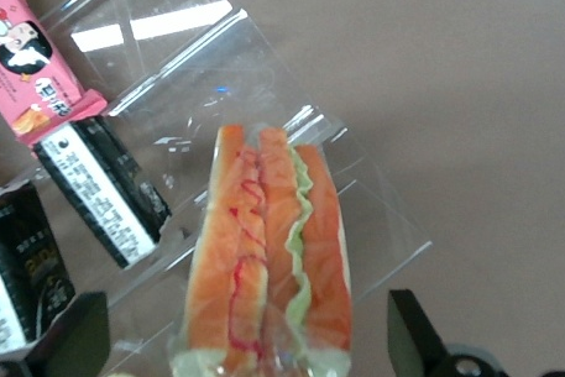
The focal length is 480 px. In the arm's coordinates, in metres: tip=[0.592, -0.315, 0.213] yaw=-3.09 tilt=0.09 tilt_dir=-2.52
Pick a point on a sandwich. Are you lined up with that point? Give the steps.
Sandwich: pixel (267, 256)
Spot straight below the gripper: (252, 295)
Gap right in the picture ≈ 0.006 m
Gap up in the picture ≈ 0.013 m
Picture right, in the arm's axes = (cos(yaw), sin(yaw)) = (cos(-3.09), sin(-3.09)) = (-0.999, -0.052)
Picture up, in the arm's axes = (-sin(yaw), cos(yaw)) = (0.052, -0.999)
Move = gap right × picture right + gap up × picture up = 0.006 × (-0.999, -0.052) + 0.013 × (0.052, -0.999) = (-0.005, -0.013) m
Goal = tip + move = (0.592, -0.315) + (-0.005, -0.013) = (0.587, -0.328) m
Distance to move = √((-0.005)² + (-0.013)²) = 0.014 m
Lined up (within 0.02 m)? 0.014 < 0.02, so yes
